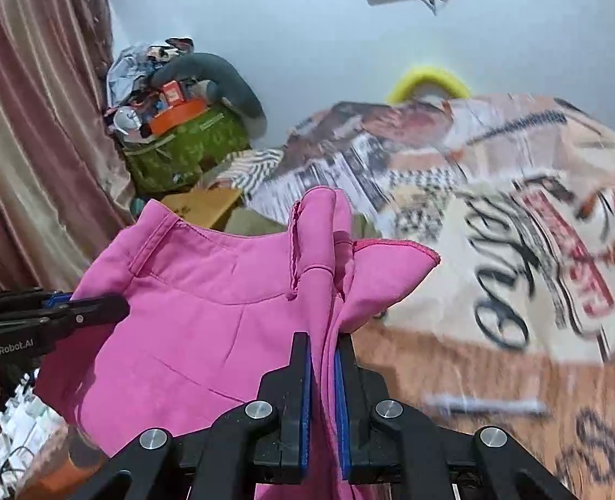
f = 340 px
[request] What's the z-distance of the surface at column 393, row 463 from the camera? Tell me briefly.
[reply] Looks like 6.3 centimeters.
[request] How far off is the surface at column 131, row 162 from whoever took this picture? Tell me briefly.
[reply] 165.3 centimeters.
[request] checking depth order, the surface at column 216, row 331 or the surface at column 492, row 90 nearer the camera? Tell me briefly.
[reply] That's the surface at column 216, row 331.
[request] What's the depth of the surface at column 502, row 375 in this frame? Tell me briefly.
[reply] 24.2 centimeters from the camera.
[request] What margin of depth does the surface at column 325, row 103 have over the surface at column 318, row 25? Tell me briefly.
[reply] Looks like 26.0 centimeters.
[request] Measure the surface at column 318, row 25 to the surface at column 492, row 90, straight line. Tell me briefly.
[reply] They're about 79.0 centimeters apart.
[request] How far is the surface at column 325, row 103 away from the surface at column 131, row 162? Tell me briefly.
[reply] Around 109.2 centimeters.
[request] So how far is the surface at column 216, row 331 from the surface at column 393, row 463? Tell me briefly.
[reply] 12.8 centimeters or so.
